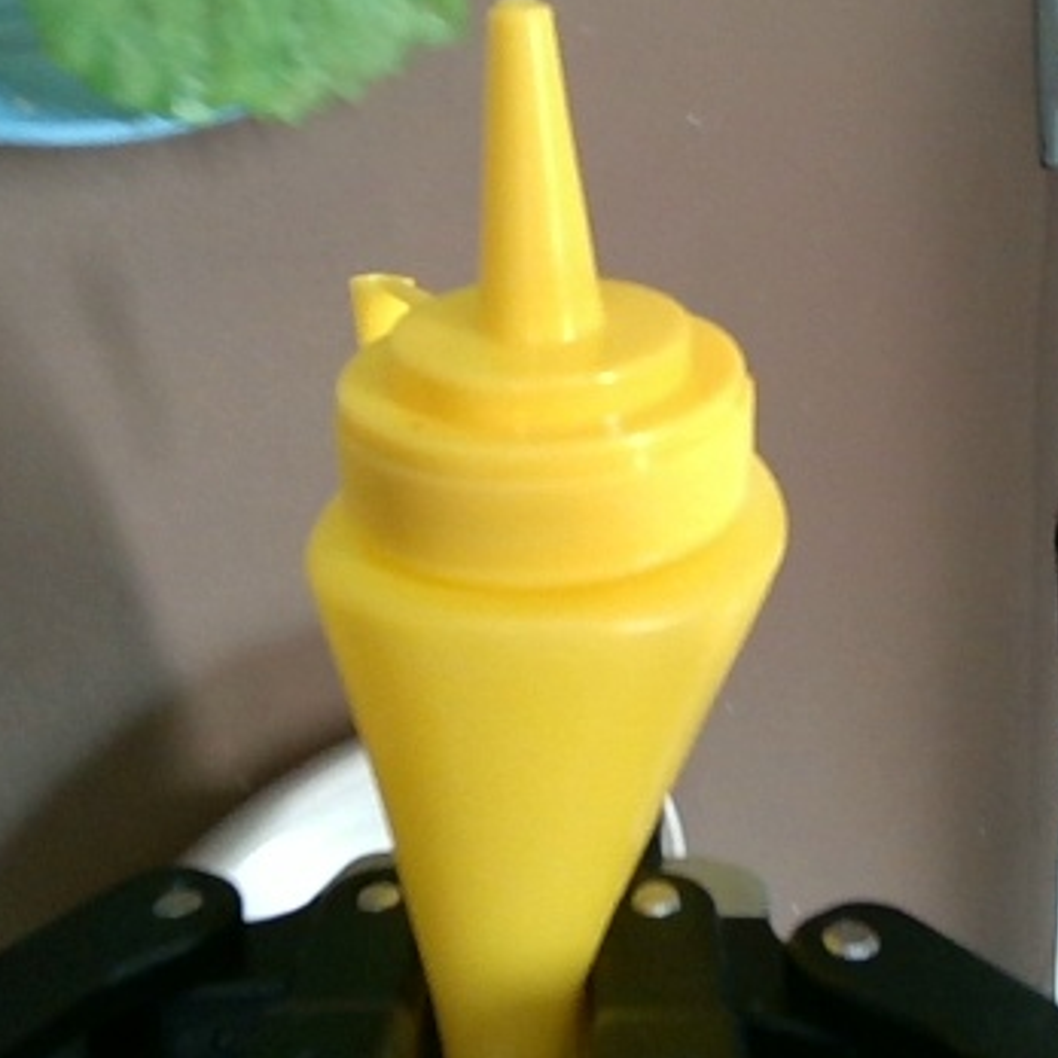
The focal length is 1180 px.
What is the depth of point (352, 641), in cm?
9.6
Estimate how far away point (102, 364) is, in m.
0.23
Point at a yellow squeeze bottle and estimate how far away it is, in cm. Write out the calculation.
Pixel: (550, 538)
Edge pixels: (320, 521), (761, 598)
Size in pixels = √((761 - 320)² + (598 - 521)²) = 448 px
Actual size ≈ 3.8 cm
Distance = focal length × actual size / size in pixels = 1180 × 3.8 / 448 = 10.0 cm
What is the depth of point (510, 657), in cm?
9.2
